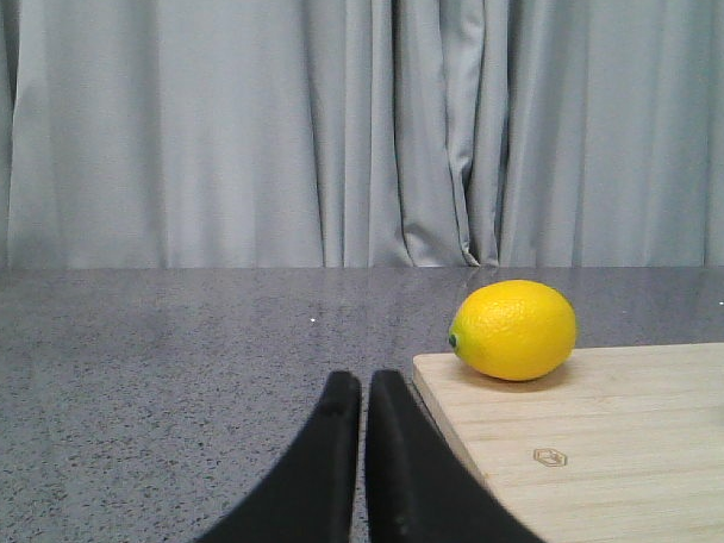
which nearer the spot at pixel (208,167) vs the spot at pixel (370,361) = the spot at pixel (370,361)
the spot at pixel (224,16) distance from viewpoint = 675 mm
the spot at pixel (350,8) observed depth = 665 mm
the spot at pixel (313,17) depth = 701 mm
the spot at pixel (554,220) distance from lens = 797 mm
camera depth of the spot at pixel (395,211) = 750 mm
